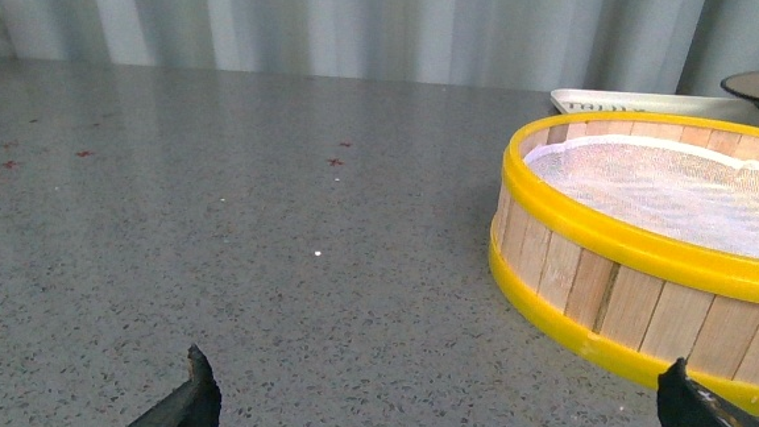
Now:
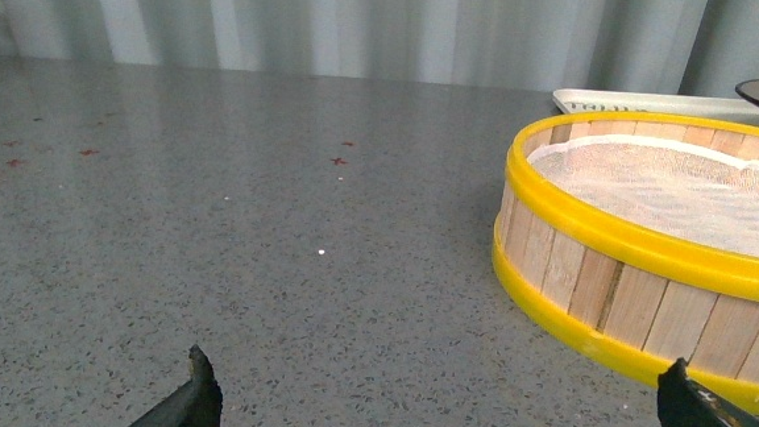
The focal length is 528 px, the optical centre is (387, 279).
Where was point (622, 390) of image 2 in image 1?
[619, 392]
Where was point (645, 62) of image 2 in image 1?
[642, 62]
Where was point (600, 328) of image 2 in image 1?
[596, 329]
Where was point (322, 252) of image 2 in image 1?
[318, 253]
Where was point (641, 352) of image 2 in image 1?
[637, 353]
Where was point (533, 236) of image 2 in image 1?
[529, 237]
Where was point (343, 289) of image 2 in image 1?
[339, 290]
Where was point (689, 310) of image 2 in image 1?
[686, 311]
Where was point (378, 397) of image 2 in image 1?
[374, 399]
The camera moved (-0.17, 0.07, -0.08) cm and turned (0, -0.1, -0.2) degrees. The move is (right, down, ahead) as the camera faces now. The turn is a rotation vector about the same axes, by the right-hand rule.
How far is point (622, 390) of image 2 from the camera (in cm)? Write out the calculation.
Same point in image 1: (619, 392)
Lens distortion: small
Corrected for the turn = (619, 392) rotated by (0, 0.1, 0.2) degrees = (620, 393)
Shift in y = 393 - 390 = 3 px, too small to triangulate
Depth ≈ 22.9 cm
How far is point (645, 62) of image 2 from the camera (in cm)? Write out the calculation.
Same point in image 1: (642, 62)
Lens distortion: small
Corrected for the turn = (642, 62) rotated by (0, 0.1, 0.2) degrees = (644, 63)
Shift in x = 644 - 645 = -1 px, too small to triangulate
Depth ≈ 70.0 cm
